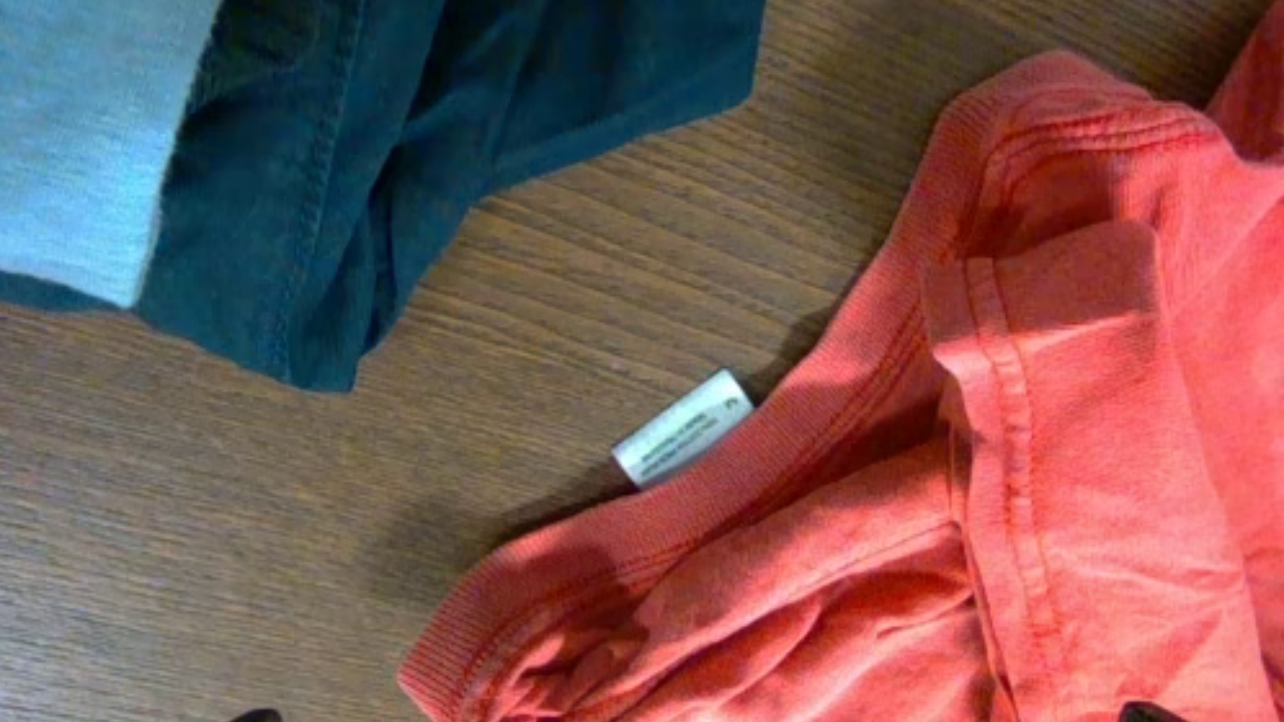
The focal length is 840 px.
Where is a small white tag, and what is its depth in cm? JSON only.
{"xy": [697, 419], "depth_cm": 19.7}
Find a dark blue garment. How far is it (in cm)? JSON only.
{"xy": [388, 101], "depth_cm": 13.8}
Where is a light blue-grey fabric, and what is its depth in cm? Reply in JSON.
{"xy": [39, 78], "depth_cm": 9.8}
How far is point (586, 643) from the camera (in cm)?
19.1
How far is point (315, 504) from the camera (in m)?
0.186
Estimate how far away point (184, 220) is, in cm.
13.0
